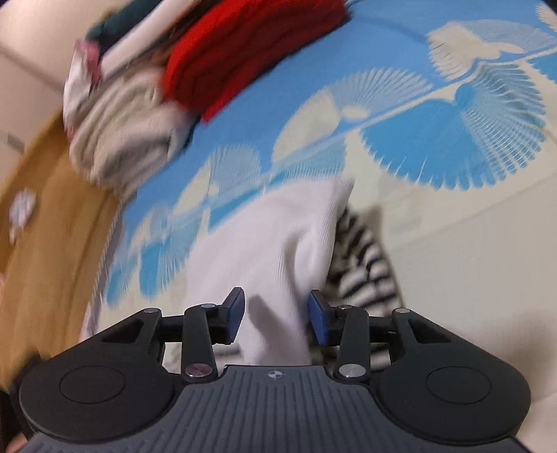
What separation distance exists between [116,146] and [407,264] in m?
0.954

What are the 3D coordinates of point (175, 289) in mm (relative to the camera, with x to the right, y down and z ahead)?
(-185, 102, 442)

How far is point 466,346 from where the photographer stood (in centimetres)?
5.6

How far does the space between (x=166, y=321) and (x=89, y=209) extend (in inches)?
44.85

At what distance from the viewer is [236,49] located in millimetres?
555

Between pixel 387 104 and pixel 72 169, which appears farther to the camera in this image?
pixel 72 169

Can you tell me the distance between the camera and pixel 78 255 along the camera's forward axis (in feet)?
2.679

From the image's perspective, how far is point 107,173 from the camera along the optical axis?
2.904 feet

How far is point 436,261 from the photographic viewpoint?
0.185 m

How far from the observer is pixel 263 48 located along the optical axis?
1.868ft

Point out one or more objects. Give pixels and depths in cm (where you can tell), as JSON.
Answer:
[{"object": "white fabric", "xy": [272, 251]}, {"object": "wooden floor", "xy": [41, 227]}, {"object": "beige blanket", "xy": [122, 139], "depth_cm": 74.8}, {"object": "red knit", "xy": [251, 52], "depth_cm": 57.6}]

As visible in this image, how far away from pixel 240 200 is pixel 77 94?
858 millimetres

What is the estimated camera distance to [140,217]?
799 millimetres

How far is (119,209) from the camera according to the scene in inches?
40.55

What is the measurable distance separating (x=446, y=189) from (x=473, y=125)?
0.298 feet

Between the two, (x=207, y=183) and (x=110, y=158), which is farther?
(x=110, y=158)

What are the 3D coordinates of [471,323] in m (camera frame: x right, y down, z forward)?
(0.144, 0.066, 0.145)

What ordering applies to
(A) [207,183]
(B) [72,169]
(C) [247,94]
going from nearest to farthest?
(A) [207,183] < (C) [247,94] < (B) [72,169]
